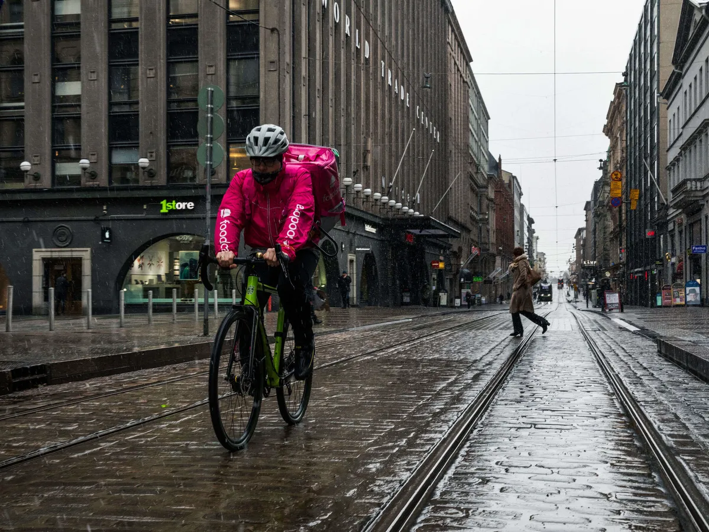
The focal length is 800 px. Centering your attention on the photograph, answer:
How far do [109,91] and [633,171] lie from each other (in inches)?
2067

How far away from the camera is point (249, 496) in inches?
150

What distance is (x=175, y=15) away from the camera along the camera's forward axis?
3024 cm

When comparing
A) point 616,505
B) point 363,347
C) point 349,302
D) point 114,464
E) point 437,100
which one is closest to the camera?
point 616,505

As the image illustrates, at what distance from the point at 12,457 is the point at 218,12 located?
27486 millimetres

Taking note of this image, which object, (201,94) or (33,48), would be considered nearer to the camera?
(201,94)

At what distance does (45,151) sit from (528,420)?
28269 mm

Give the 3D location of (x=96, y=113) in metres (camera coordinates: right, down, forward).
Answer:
(-9.76, -5.77, 30.38)

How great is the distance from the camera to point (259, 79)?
29689 millimetres

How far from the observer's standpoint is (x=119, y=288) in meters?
30.6

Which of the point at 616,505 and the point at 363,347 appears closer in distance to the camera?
the point at 616,505

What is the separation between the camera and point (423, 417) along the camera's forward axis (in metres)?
6.13

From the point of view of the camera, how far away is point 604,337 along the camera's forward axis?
55.7 ft

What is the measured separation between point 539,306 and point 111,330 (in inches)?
1959

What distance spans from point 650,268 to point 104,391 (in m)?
51.8

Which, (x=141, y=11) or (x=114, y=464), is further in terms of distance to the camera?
(x=141, y=11)

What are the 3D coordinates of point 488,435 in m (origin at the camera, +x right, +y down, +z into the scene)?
(0.91, 1.15, 5.43)

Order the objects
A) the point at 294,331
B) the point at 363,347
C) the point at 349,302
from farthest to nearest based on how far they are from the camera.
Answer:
1. the point at 349,302
2. the point at 363,347
3. the point at 294,331

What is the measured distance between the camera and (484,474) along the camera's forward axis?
429cm

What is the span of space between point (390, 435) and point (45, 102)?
28.9 metres

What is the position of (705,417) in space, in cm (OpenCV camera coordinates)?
(275, 119, 630)

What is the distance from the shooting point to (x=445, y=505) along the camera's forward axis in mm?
3707

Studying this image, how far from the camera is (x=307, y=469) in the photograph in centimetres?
436
